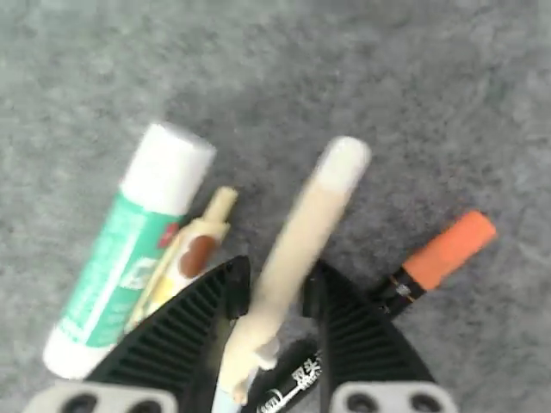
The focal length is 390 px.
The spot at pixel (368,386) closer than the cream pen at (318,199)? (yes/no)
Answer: yes
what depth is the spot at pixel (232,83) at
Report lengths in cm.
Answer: Depth: 11.5 cm.
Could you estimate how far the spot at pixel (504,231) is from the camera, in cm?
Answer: Maybe 11.1 cm.
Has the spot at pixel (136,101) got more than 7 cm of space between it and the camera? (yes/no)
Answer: yes
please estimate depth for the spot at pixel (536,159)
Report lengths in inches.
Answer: 4.2 in from the camera.
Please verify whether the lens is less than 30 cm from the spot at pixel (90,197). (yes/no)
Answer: yes
